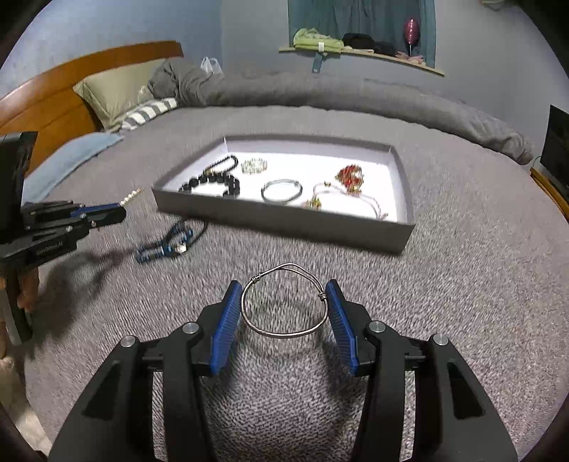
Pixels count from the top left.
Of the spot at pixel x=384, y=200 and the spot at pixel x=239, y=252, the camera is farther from the spot at pixel x=384, y=200.
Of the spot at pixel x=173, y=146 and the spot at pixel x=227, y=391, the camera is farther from the spot at pixel x=173, y=146.
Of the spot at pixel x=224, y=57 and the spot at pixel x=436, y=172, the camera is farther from the spot at pixel x=224, y=57.
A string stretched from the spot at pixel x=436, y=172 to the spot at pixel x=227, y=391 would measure 41.8 centimetres.
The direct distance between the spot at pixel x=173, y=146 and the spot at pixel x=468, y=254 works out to 58.4 centimetres.
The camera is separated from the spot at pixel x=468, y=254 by 16.4 centimetres.
